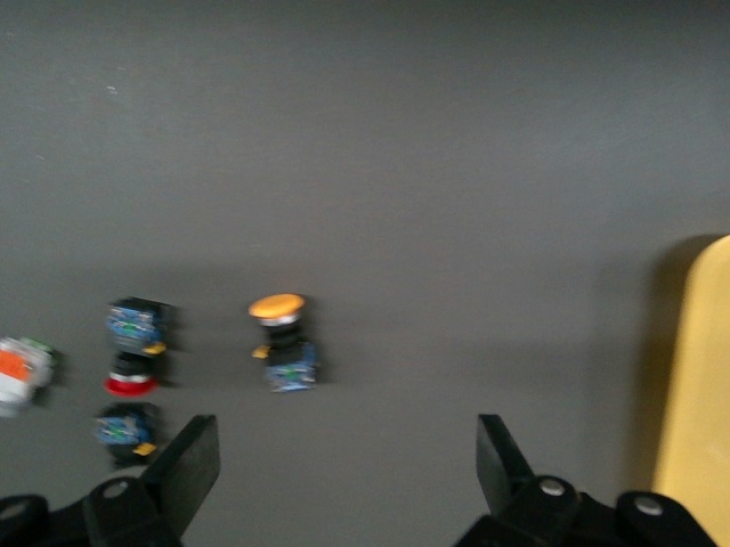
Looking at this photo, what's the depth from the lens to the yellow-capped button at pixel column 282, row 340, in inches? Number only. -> 13.9
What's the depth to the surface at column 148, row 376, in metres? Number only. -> 0.378
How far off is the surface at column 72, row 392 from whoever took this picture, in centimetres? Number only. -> 40.7
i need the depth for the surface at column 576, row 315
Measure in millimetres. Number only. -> 362
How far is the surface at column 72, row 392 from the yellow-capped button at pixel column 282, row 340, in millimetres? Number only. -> 221
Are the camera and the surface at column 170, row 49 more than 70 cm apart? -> no
